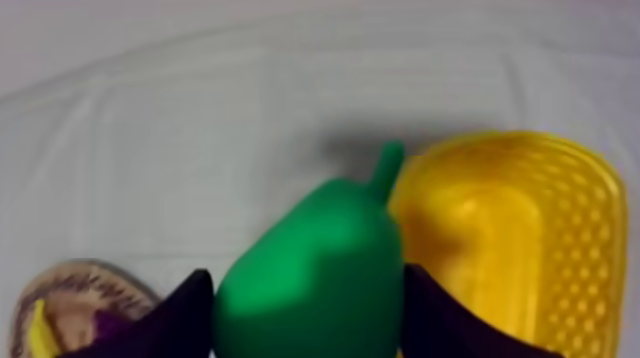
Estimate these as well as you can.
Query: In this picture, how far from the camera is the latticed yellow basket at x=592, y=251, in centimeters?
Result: 27.2 cm
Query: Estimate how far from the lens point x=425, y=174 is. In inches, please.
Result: 11.2 in
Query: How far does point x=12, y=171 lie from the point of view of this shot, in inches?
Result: 17.7 in
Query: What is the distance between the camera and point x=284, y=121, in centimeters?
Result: 39.3 cm
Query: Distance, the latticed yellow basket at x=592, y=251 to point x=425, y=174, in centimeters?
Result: 15.4 cm
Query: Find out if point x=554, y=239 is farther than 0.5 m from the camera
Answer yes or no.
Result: no
